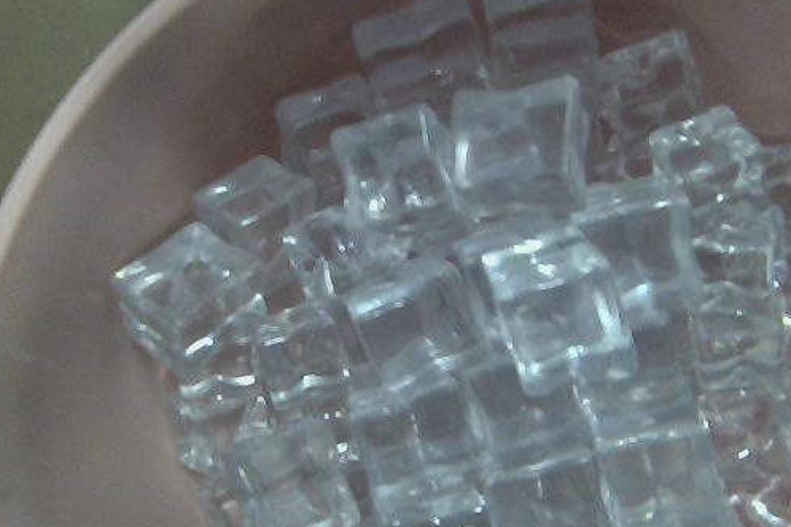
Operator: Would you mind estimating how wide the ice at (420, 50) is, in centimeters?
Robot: roughly 2.4 cm
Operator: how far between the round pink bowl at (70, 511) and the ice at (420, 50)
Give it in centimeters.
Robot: roughly 11.5 cm
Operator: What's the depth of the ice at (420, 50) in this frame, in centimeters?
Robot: roughly 15.0 cm
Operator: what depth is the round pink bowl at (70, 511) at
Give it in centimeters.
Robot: roughly 14.3 cm
